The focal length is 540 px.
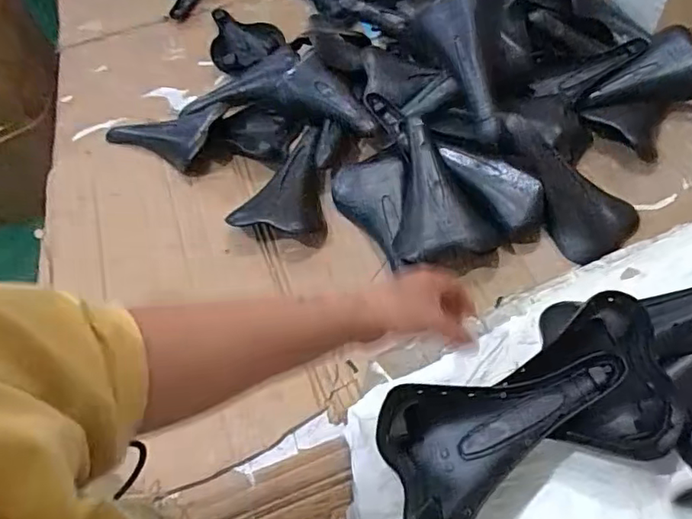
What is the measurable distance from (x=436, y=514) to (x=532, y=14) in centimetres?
88.6

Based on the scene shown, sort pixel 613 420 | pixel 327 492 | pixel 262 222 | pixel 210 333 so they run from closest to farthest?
pixel 210 333
pixel 613 420
pixel 327 492
pixel 262 222

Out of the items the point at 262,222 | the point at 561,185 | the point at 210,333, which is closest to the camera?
the point at 210,333

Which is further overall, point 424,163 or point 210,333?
point 424,163

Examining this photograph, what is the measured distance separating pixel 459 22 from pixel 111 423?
0.723 metres

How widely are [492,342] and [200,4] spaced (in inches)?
43.90

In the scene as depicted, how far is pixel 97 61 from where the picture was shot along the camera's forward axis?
1283 millimetres

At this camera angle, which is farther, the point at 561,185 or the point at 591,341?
the point at 561,185

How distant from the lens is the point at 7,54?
1612mm

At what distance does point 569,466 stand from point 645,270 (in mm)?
282

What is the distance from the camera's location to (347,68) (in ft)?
3.263

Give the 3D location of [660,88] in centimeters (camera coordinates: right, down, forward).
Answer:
(57.1, -31.2, 88.8)

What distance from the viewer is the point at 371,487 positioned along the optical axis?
1.923 ft

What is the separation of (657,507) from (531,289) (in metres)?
0.285

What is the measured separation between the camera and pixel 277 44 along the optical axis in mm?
1108

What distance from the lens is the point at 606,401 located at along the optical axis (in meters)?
0.510

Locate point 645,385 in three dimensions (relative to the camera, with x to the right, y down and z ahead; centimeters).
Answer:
(29.2, 12.2, 49.9)

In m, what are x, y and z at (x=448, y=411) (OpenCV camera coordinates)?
(0.108, 0.153, 0.556)

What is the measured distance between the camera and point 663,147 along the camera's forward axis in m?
0.855

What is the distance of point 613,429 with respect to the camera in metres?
0.505

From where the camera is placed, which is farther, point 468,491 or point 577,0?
point 577,0

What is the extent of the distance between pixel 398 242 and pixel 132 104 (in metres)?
0.701

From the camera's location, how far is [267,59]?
1.083 m
